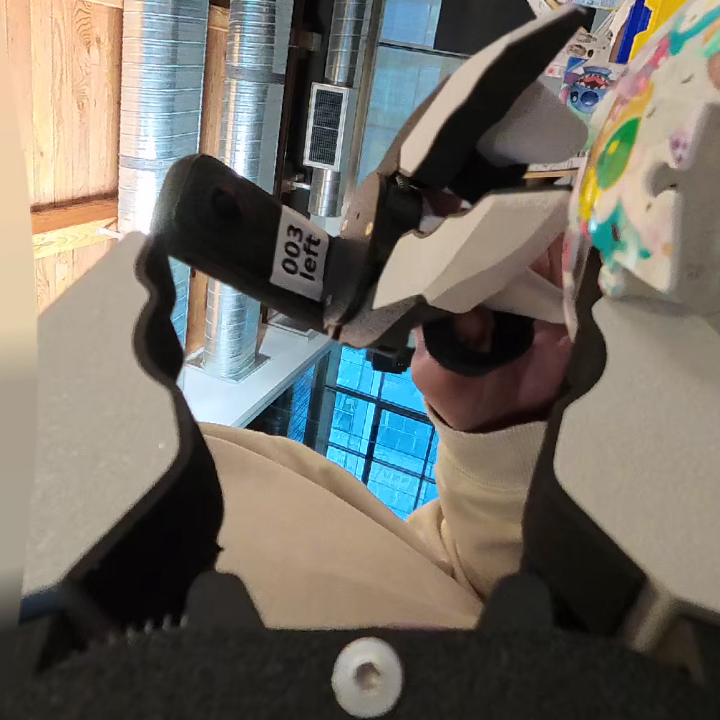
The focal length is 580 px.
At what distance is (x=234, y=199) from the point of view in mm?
245

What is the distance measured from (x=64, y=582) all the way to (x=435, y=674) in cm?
3.9

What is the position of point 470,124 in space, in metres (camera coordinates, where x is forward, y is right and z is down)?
(0.196, 0.040, -0.087)

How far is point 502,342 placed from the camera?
21.5 centimetres

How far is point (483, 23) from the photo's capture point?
3373 mm

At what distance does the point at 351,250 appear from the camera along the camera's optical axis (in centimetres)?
24.9

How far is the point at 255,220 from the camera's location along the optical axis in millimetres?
251

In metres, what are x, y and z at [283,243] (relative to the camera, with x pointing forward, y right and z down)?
(0.261, -0.035, -0.057)

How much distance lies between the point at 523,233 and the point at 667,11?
0.370 metres

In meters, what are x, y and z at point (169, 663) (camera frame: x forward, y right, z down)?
(0.055, -0.016, 0.025)

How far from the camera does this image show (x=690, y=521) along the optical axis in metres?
0.068

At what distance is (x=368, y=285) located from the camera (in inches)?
8.96

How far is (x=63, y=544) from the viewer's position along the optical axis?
0.067 metres

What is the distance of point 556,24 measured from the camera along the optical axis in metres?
0.160
